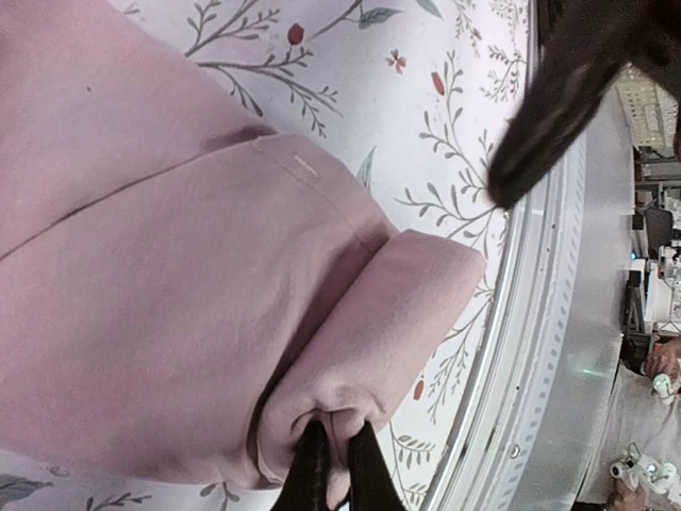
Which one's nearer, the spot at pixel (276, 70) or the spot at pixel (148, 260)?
That's the spot at pixel (148, 260).
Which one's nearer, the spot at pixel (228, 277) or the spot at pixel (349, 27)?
That's the spot at pixel (228, 277).
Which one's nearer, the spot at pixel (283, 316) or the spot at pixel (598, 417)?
That's the spot at pixel (283, 316).
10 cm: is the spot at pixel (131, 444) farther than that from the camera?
no
